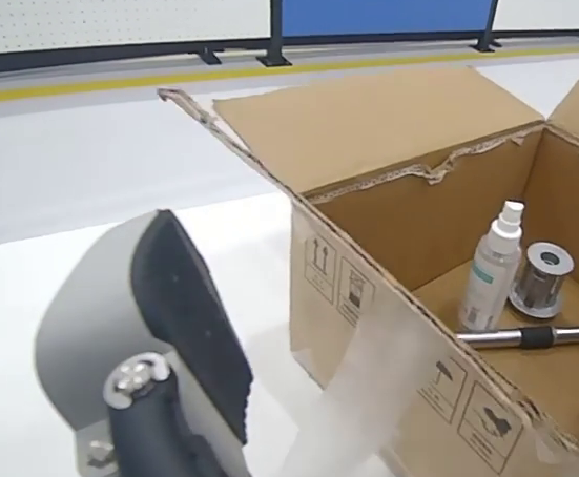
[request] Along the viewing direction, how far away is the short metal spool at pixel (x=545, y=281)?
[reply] About 430 mm.
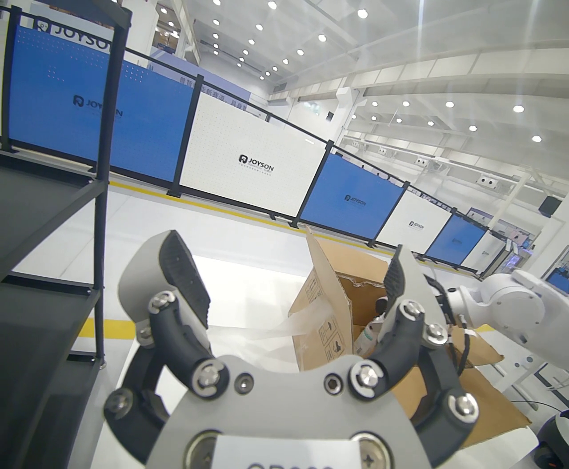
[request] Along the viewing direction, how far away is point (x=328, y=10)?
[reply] About 4975 mm.
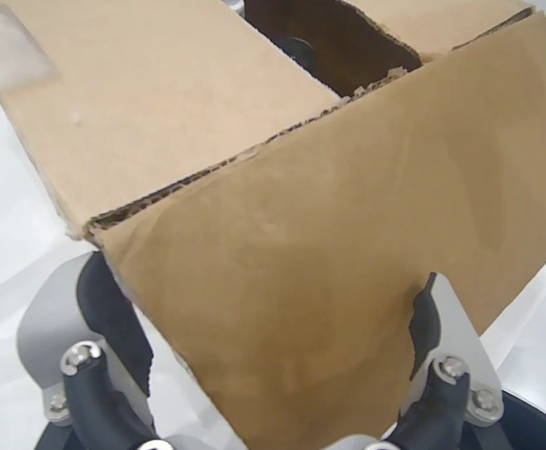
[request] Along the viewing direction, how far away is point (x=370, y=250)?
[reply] About 118 mm.
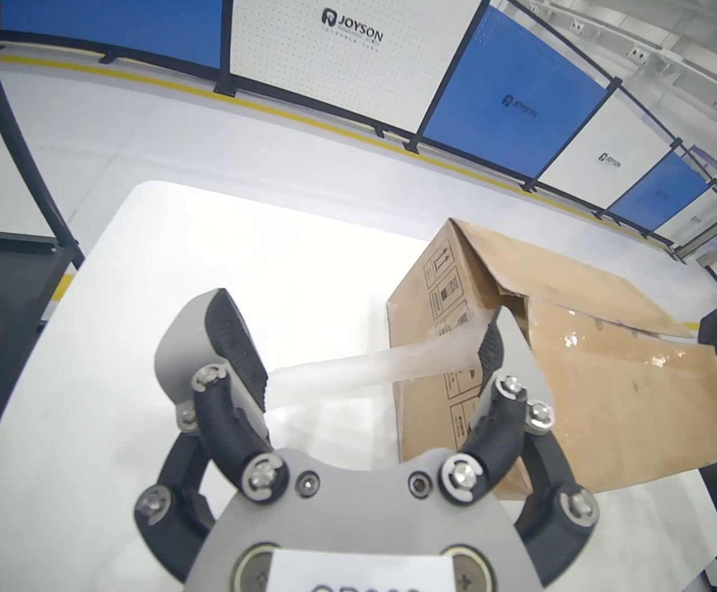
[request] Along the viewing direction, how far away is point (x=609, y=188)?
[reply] About 3082 mm.
